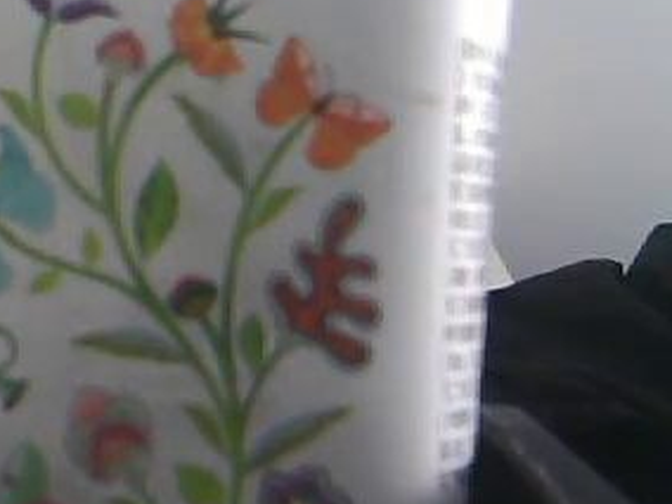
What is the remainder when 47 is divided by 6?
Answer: The remainder when 47 is divided by 6 is 5.
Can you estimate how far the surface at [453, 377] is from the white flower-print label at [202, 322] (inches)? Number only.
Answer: 0.9
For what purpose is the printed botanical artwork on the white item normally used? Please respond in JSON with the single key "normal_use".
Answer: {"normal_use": "decorating the surface of a product"}
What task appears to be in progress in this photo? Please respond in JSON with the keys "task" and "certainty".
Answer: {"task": "viewing or handling a white item with a printed floral design at close range", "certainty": "low"}
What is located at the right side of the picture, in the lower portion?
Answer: It is a dark, black object with a fabric-like appearance, although its exact identity is unclear.
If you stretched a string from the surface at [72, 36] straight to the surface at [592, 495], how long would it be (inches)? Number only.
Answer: 2.2
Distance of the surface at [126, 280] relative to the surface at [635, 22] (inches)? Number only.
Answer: 29.4
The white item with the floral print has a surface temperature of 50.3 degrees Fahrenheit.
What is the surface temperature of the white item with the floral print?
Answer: The surface temperature of the white item with the floral print is 50.3 degrees Fahrenheit.
